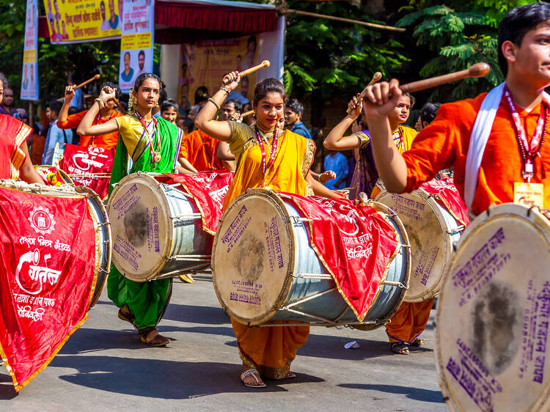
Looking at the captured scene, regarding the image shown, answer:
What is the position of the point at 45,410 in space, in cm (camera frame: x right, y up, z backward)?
(-120, -108, -437)

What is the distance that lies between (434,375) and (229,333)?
1.89 meters

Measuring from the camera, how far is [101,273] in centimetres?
501

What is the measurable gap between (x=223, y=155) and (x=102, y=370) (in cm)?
201

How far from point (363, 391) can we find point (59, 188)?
2.21 m

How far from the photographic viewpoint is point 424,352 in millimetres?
6336

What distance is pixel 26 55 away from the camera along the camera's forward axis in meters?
17.6

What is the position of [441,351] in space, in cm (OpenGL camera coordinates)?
(54, -48, -273)

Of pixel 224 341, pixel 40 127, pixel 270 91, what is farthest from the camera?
pixel 40 127

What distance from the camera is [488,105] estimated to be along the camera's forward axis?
9.48 feet

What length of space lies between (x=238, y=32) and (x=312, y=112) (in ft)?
6.63

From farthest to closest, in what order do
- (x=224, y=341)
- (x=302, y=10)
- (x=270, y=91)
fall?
(x=302, y=10) > (x=224, y=341) > (x=270, y=91)

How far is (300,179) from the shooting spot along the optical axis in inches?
211

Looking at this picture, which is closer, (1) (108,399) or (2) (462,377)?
(2) (462,377)

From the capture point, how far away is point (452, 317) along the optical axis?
8.82 feet

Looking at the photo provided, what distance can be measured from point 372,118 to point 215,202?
353 centimetres

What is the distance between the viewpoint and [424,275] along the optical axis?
611 centimetres

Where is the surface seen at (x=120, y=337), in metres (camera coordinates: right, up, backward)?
(-1.19, -1.02, -6.42)

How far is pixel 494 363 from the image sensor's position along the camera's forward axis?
98.5 inches

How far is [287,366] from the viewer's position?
206 inches

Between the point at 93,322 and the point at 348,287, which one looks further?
the point at 93,322

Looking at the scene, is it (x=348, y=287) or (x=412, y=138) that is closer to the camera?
(x=348, y=287)

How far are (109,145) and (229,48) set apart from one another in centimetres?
578
